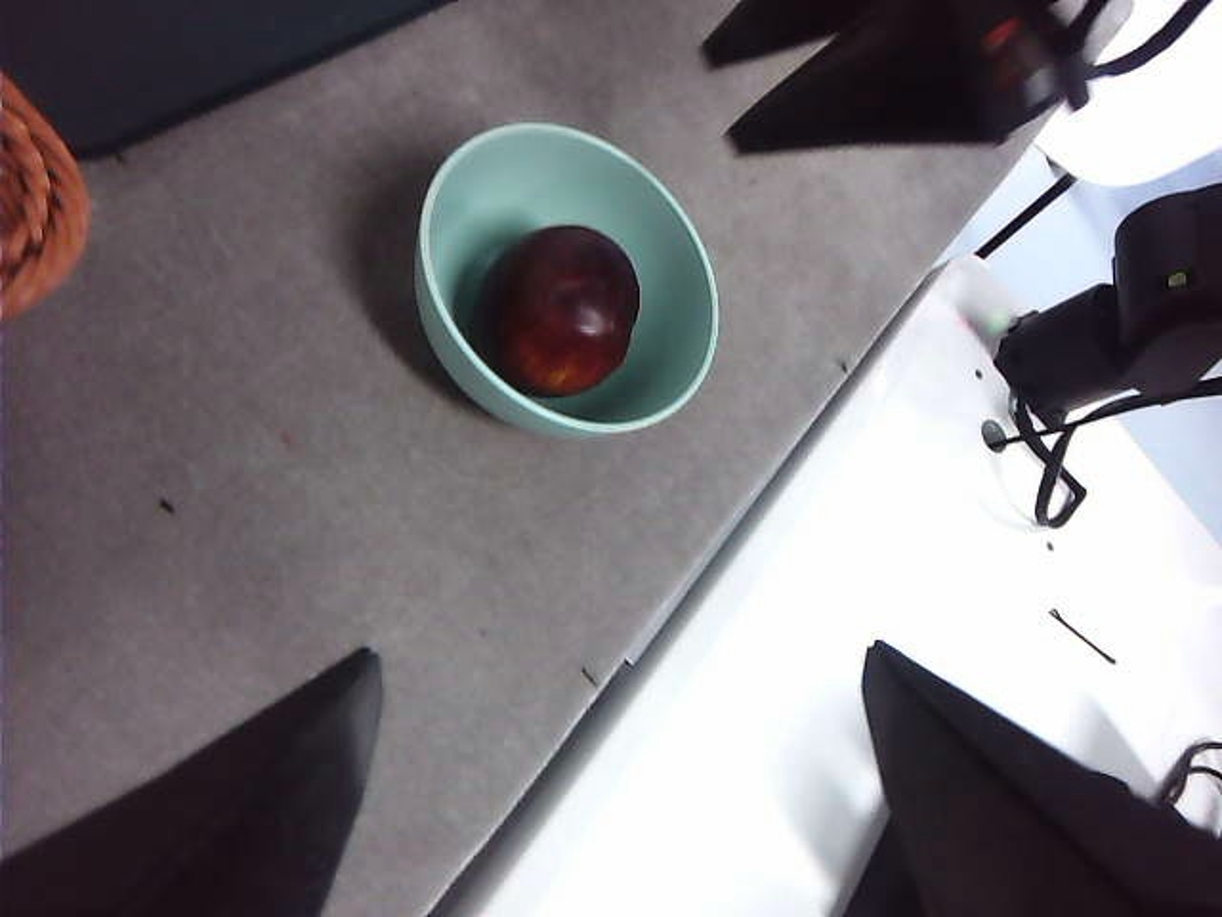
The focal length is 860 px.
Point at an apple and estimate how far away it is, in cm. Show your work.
Pixel: (558, 310)
Edge pixels: (557, 226), (557, 394)
Size in pixels = 394 - 226 = 168 px
Actual size ≈ 6.2 cm
Distance = focal length · actual size / size in pixels = 860 · 6.2 / 168 = 31.7 cm
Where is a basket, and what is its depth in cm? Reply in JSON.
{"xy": [44, 199], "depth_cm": 22.4}
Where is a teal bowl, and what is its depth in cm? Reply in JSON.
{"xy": [520, 180], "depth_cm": 34.4}
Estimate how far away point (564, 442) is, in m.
0.358
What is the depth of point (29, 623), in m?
0.251
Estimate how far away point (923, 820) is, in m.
0.102
